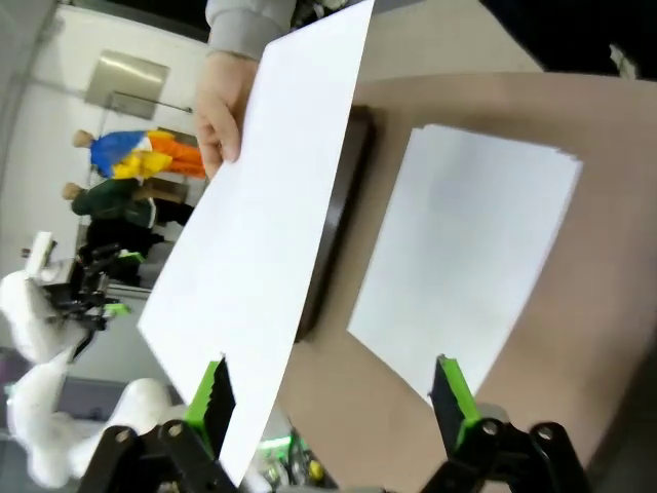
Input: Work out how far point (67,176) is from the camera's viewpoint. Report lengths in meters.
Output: 3.159 metres
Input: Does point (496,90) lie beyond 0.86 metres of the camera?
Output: Nope
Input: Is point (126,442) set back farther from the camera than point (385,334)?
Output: Nope
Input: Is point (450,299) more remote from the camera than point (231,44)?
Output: Yep
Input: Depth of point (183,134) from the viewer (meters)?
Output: 3.662 metres
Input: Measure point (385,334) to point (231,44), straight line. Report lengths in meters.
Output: 0.373 metres
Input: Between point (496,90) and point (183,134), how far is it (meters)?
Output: 3.932 metres
